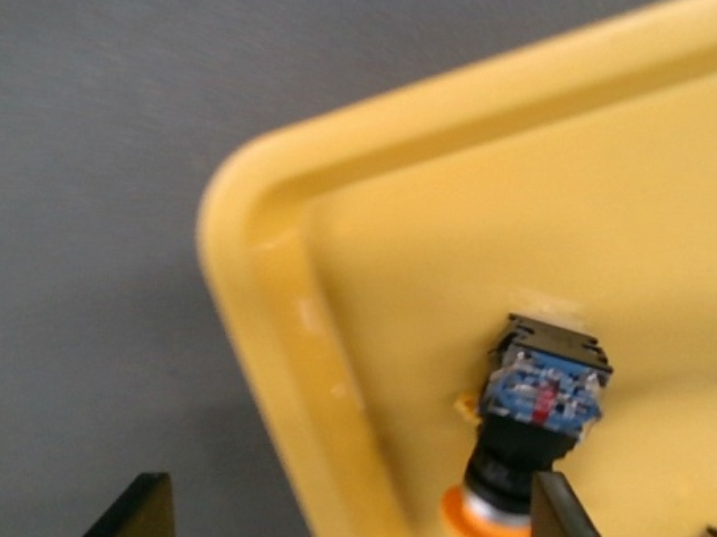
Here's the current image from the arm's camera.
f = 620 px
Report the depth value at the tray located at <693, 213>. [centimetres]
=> About 20.0 cm from the camera.
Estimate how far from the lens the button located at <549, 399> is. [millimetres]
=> 192 mm from the camera.
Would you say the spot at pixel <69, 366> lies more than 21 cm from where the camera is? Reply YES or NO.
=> YES
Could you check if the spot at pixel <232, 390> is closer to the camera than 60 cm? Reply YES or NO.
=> YES
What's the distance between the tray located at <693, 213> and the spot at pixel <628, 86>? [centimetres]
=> I'd say 4.9 cm.
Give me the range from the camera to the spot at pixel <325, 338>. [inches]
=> The camera is 8.9 in from the spot at pixel <325, 338>.
